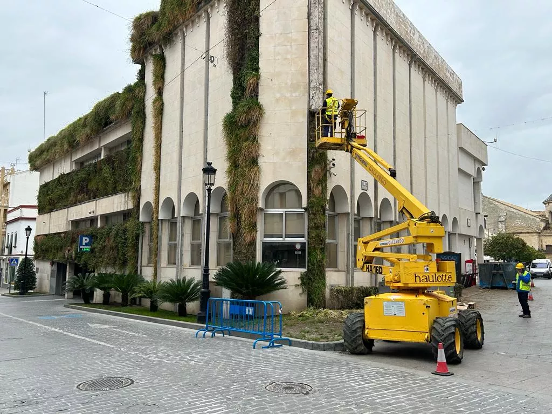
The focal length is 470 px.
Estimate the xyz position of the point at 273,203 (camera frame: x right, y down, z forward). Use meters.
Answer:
(-0.09, -0.13, 17.86)

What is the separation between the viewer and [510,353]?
10219mm

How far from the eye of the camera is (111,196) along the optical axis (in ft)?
93.4

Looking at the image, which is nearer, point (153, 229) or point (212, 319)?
point (212, 319)

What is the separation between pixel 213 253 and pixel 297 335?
8.67 m

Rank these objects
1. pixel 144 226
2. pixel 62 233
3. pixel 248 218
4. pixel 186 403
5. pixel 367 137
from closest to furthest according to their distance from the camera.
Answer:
pixel 186 403
pixel 248 218
pixel 367 137
pixel 144 226
pixel 62 233

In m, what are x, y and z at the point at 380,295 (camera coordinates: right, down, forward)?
(2.23, 1.90, 10.05)

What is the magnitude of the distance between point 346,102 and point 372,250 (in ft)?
15.6

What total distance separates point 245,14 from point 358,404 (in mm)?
16739

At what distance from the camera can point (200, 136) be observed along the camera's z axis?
2089cm

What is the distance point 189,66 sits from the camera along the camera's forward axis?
22422mm

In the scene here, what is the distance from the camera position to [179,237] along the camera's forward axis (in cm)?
2147

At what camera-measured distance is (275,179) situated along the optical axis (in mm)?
17422

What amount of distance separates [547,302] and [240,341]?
53.5 ft

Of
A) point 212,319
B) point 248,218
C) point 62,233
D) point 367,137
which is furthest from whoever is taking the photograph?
point 62,233

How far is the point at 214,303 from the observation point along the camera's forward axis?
1310 centimetres

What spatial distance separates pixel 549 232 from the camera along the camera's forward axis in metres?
75.0

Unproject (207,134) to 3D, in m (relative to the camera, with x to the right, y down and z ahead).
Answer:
(-2.99, -3.18, 20.56)

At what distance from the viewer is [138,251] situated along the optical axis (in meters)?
24.8

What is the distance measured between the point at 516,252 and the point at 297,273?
37027 mm

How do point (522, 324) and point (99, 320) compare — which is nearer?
point (522, 324)

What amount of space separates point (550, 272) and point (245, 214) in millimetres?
41645

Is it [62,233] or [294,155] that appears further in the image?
[62,233]
